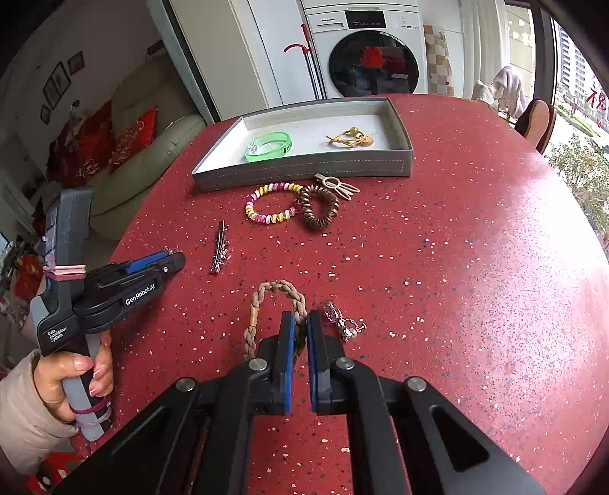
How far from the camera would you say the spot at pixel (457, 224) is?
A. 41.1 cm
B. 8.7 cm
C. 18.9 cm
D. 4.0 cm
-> C.
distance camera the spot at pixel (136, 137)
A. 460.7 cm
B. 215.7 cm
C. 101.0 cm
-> C.
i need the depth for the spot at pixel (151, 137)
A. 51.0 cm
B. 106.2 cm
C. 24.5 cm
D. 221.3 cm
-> B.
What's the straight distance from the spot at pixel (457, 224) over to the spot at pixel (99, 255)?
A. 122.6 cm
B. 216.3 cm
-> B.
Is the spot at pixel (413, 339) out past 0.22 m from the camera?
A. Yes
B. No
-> B.
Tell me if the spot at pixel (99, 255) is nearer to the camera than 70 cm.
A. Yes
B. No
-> B.
